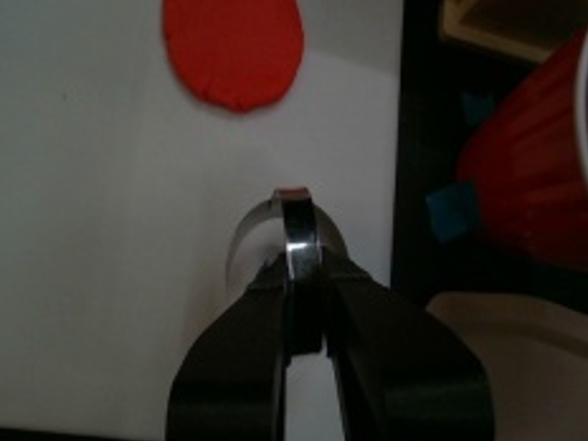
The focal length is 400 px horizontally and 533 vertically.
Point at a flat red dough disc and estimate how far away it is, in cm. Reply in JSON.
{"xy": [234, 24], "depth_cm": 22.0}
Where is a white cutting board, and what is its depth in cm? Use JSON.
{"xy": [112, 231], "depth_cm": 20.8}
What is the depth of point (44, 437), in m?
0.194
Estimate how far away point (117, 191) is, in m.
0.211
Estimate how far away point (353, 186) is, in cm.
23.0
